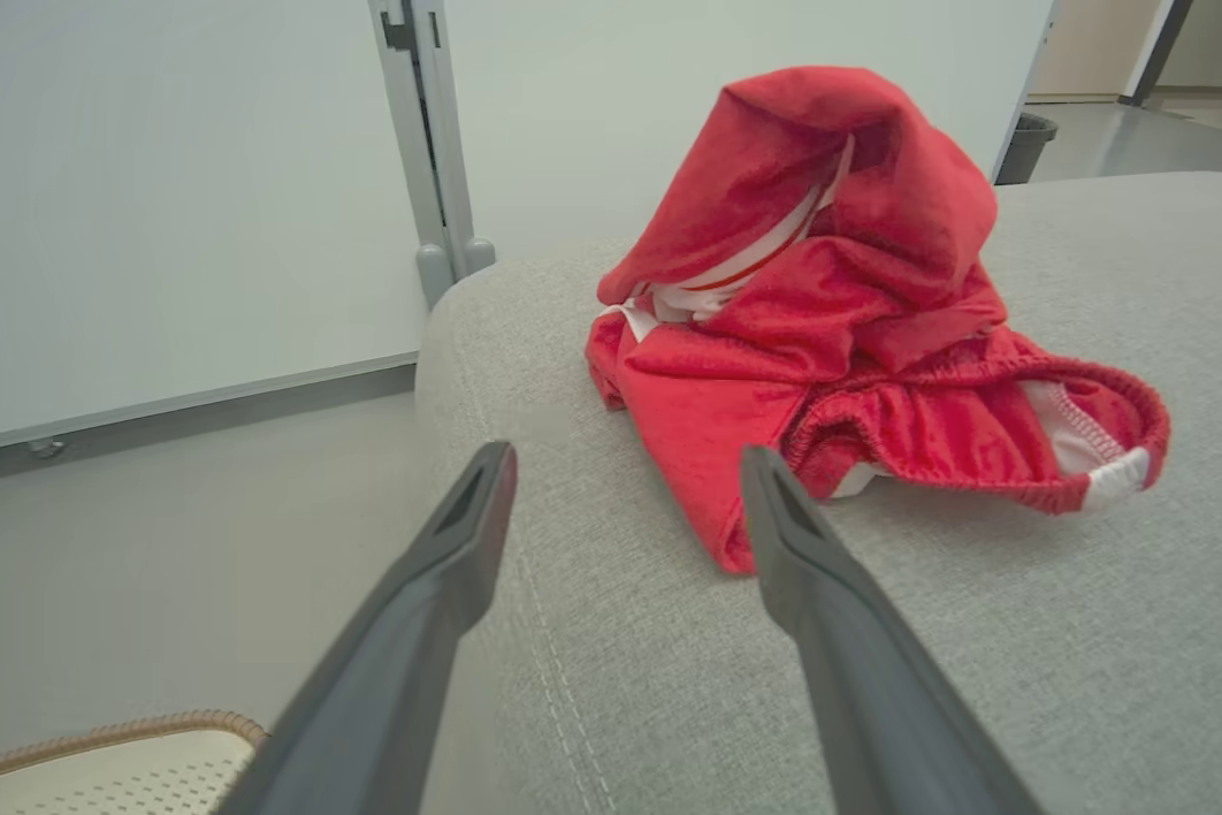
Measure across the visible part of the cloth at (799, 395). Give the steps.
Physical size ~ 13.4 cm
Edge pixels: (674, 495), (977, 255)
Apparent size = sqrt((977 - 674)**2 + (495 - 255)**2) = 387 px
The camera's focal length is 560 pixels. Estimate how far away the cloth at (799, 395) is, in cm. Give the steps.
Distance from the camera = focal length * physical size / apparent size = 560 * 13.4 / 387 = 19.4 cm
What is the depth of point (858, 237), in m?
0.204
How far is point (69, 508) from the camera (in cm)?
70.7
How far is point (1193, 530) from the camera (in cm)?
21.4
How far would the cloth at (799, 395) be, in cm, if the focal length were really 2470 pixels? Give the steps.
Distance from the camera = focal length * physical size / apparent size = 2470 * 13.4 / 387 = 85.5 cm
